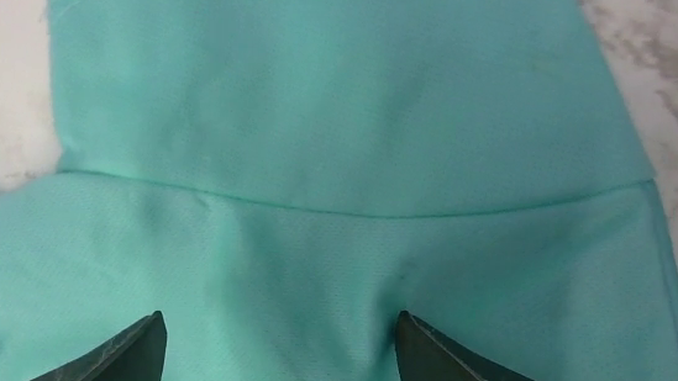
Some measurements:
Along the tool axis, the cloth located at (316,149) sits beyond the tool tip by 0.047 meters.
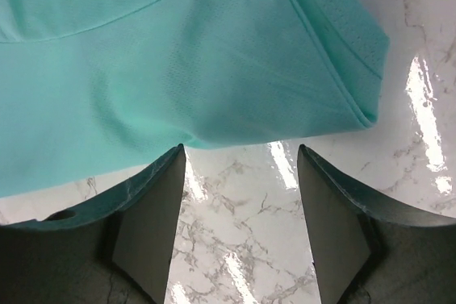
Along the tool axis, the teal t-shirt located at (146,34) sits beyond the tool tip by 0.058 meters.
